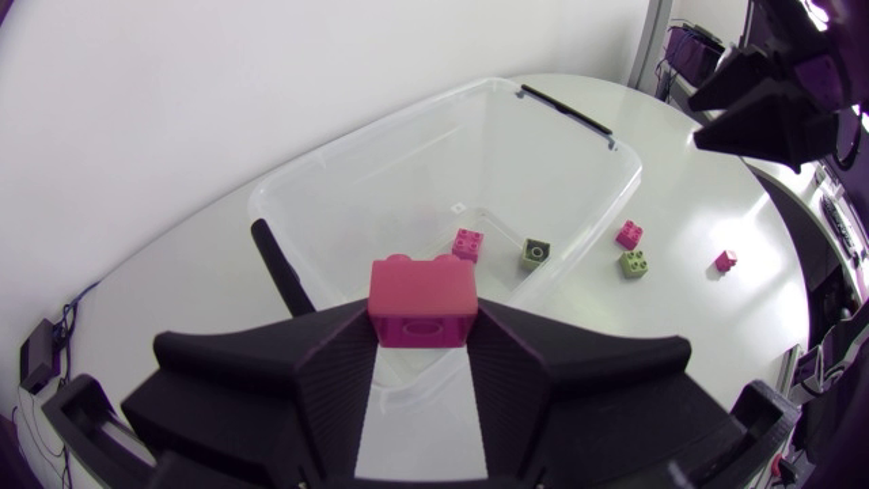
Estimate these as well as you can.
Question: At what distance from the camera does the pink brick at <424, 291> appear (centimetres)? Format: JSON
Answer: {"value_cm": 9.2}

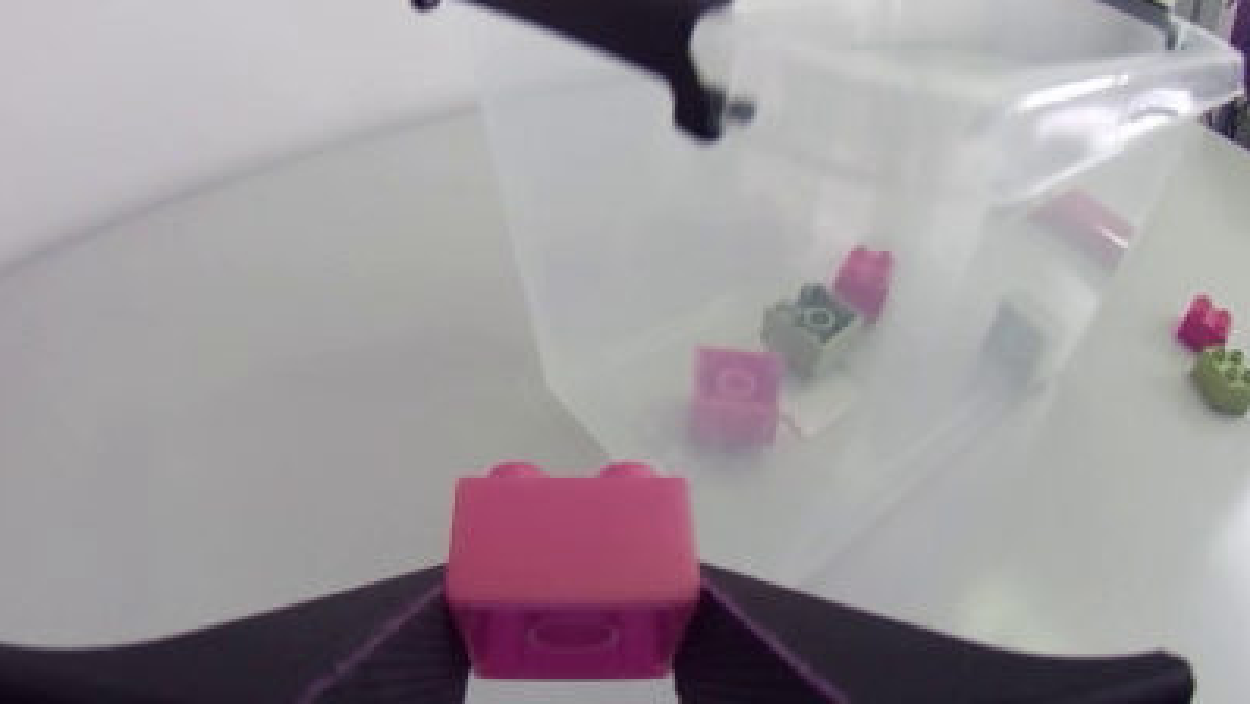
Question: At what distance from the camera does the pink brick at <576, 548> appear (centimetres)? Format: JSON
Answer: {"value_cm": 9.1}

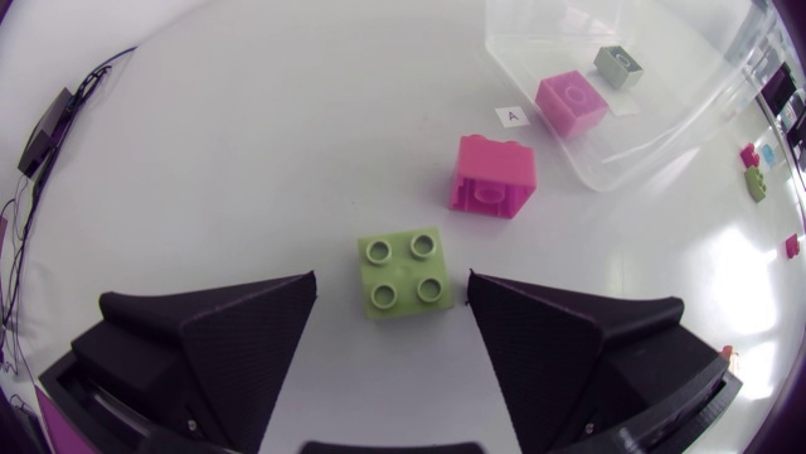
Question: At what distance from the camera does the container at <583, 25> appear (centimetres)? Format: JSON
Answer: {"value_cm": 18.6}

